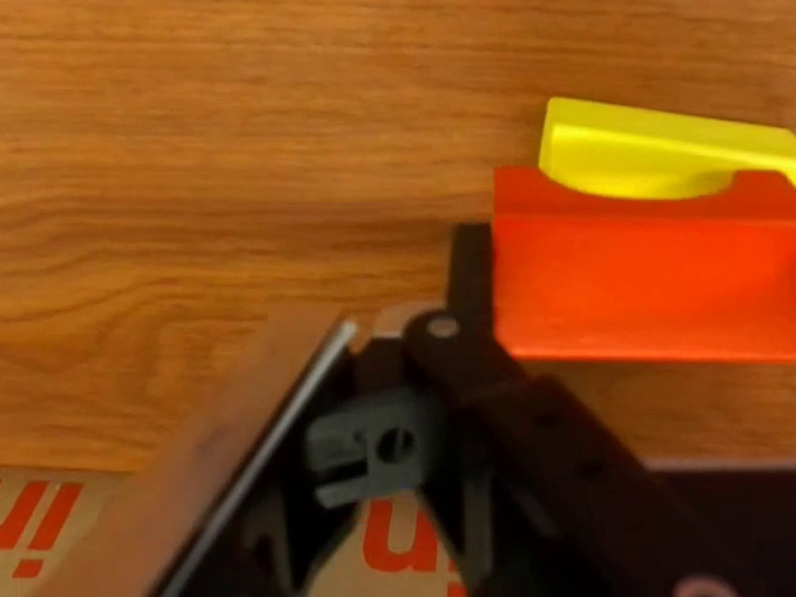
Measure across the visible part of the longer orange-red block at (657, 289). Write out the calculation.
Real span ≈ 3.0 cm
Opposite edges: (657, 359), (659, 200)
Span in pixels = √((659 − 657)² + (359 − 200)²) = 159 px
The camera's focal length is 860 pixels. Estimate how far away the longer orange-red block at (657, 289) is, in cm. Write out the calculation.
Depth = focal length × real span / span in pixels = 860 × 3.0 / 159 = 16.2 cm
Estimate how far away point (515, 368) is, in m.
0.111
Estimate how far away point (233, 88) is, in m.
0.222
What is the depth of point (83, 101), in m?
0.223
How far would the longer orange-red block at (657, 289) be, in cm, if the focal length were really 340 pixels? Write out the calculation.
Depth = focal length × real span / span in pixels = 340 × 3.0 / 159 = 6.4 cm
